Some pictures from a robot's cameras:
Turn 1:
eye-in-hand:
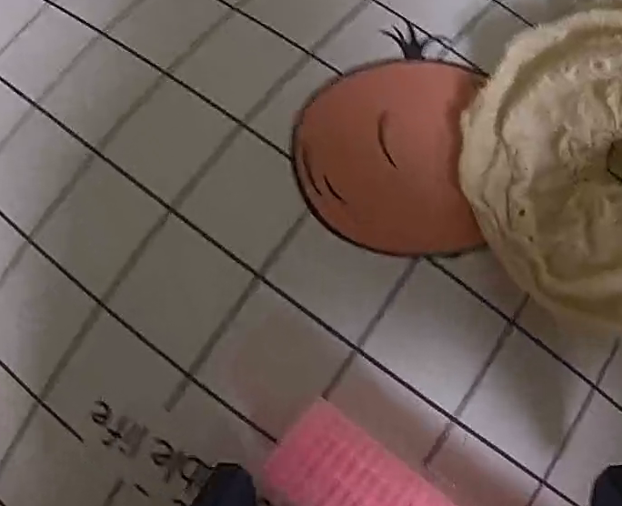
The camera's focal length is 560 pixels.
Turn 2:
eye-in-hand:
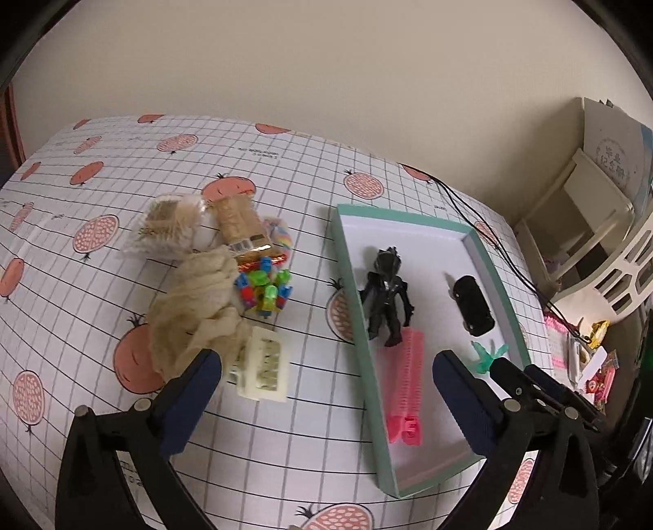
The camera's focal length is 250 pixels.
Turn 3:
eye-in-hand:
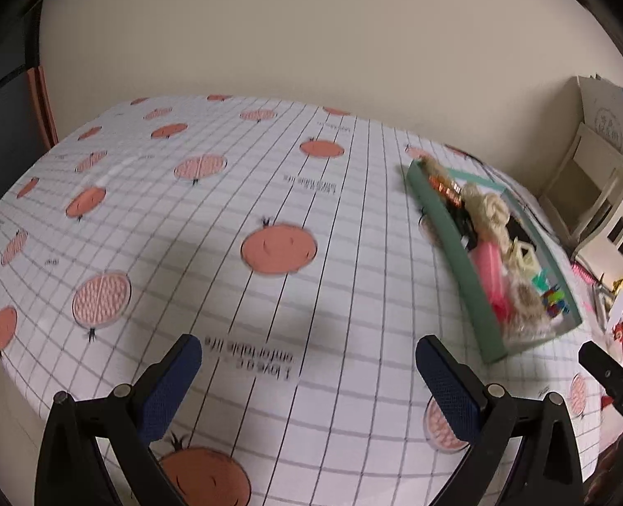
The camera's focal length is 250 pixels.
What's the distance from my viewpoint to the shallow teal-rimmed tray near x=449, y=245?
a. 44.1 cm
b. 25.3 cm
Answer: b
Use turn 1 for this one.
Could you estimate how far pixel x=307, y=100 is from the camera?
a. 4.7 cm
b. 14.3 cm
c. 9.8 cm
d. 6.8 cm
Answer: b
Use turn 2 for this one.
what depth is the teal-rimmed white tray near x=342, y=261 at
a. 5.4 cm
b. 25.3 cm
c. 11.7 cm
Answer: b
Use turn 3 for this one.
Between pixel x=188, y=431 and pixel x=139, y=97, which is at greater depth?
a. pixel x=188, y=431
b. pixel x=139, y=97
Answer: b
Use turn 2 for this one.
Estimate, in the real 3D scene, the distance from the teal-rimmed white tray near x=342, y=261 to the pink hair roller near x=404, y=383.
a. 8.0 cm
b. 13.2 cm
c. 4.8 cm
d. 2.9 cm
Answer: b
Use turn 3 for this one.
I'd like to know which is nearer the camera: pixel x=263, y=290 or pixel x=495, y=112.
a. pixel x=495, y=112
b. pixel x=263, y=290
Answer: b
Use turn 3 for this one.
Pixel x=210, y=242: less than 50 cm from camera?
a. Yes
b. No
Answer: a
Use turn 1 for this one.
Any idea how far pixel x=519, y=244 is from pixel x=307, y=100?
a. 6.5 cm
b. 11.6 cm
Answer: a
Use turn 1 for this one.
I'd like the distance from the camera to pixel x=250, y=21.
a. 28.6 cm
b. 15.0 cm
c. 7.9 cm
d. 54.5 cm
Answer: b
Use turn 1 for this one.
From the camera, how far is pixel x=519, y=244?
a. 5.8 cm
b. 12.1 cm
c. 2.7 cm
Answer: b
